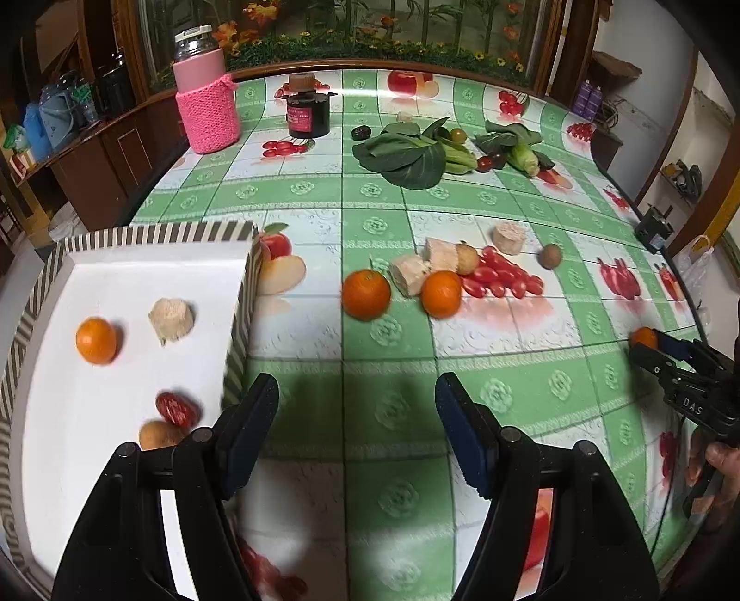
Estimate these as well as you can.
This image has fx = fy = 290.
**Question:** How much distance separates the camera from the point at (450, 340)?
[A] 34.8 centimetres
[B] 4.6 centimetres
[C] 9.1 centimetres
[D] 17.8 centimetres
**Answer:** D

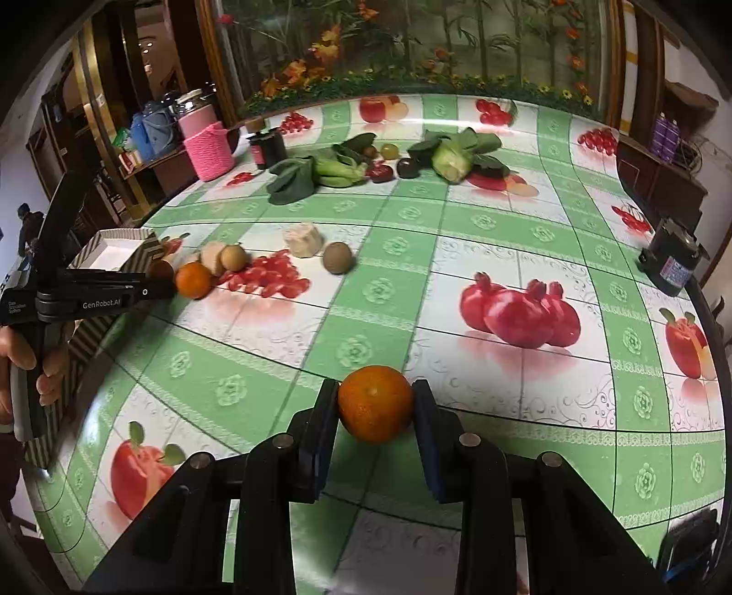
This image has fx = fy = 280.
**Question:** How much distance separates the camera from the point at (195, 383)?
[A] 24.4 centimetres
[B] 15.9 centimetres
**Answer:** B

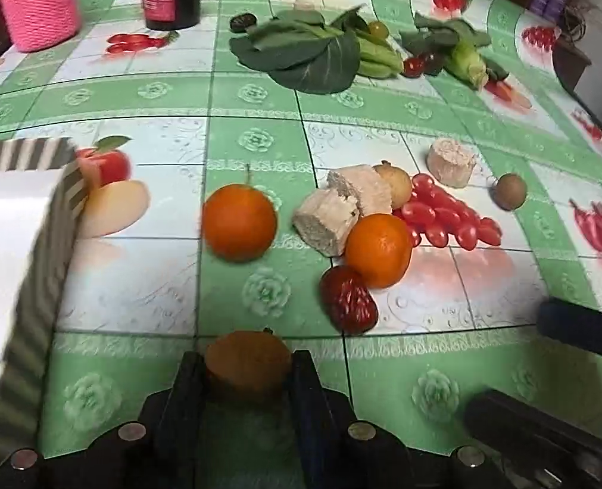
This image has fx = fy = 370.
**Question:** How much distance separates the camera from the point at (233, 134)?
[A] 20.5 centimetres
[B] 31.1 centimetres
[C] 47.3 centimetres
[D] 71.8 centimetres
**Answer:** A

